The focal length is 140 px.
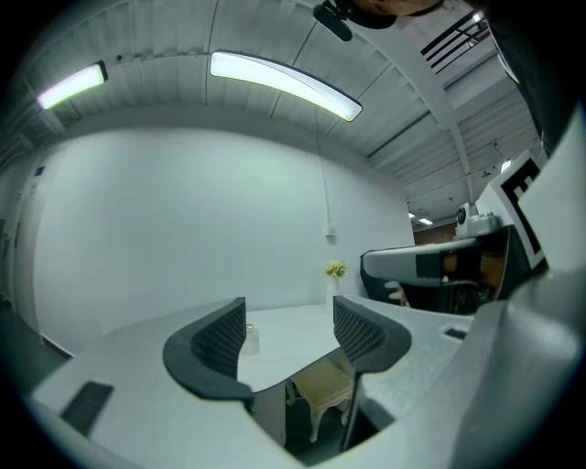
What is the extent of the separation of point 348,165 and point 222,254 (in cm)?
161.8

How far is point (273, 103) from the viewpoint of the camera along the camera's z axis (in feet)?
3.907

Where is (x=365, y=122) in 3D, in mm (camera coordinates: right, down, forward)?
(907, -1360, 1323)

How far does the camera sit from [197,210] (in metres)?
0.810

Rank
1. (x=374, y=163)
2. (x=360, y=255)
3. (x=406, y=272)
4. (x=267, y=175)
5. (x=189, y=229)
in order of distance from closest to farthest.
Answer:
(x=406, y=272)
(x=189, y=229)
(x=267, y=175)
(x=360, y=255)
(x=374, y=163)

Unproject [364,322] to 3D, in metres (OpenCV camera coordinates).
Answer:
(0.038, 0.048, 0.061)

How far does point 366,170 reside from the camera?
5.412 ft

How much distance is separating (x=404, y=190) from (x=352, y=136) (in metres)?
1.536

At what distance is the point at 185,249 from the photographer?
73.9 cm

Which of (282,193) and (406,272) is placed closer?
(406,272)

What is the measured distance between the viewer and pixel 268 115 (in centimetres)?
120.7

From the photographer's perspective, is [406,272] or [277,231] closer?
[406,272]

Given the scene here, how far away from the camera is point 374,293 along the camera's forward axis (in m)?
1.035

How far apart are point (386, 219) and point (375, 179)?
23.27 inches

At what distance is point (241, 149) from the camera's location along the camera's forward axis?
39.96 inches

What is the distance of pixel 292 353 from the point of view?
0.359m

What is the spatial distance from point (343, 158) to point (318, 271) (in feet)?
4.459
